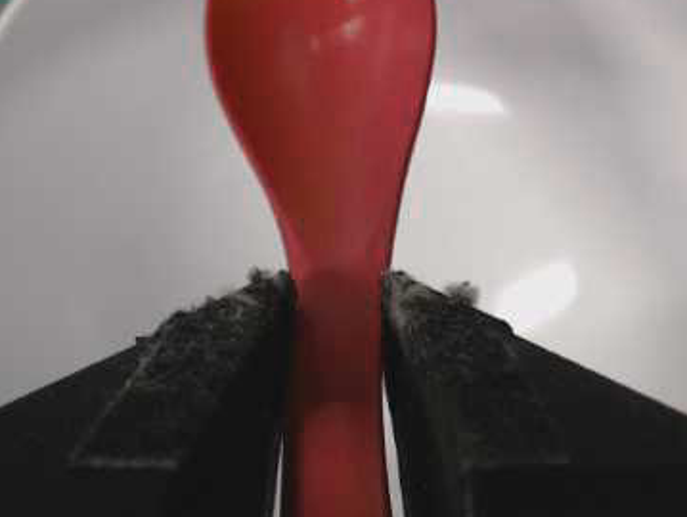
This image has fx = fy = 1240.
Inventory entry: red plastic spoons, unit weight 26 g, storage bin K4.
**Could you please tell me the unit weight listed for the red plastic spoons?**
26 g

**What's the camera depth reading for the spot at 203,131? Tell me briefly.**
Approximately 26 cm.

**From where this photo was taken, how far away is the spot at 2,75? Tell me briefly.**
23 cm from the camera.

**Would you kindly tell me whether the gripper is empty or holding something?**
Holding something

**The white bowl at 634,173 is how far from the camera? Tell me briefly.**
Approximately 25 cm.

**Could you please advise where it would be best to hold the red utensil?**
By its narrow handle

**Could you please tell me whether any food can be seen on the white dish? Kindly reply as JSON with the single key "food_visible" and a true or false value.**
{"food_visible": false}

